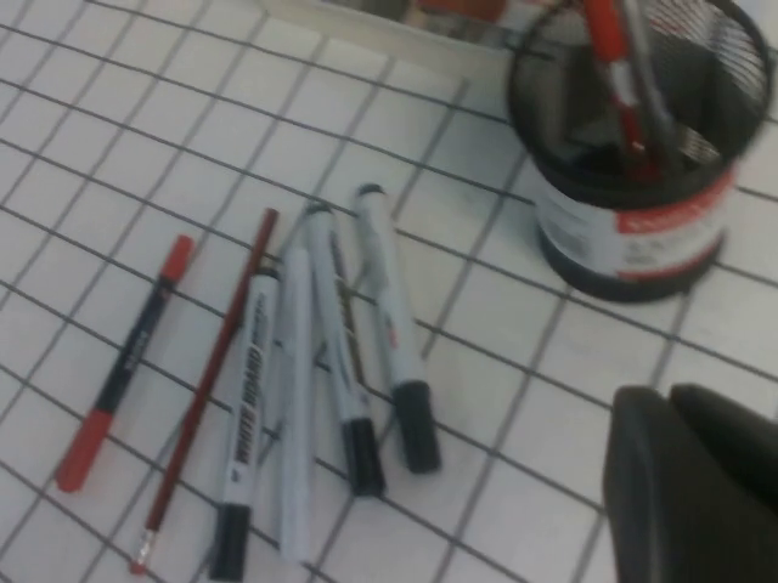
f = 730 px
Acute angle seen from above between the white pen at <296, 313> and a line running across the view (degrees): 87
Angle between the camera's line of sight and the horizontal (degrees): 63
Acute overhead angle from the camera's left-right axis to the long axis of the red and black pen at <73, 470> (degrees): 71
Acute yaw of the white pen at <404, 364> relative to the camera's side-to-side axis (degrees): 80
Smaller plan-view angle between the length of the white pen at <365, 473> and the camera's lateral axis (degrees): 79
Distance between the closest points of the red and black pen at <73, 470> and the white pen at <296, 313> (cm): 6.0
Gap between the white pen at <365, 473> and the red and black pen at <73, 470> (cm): 6.8
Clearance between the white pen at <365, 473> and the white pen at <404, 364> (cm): 1.0
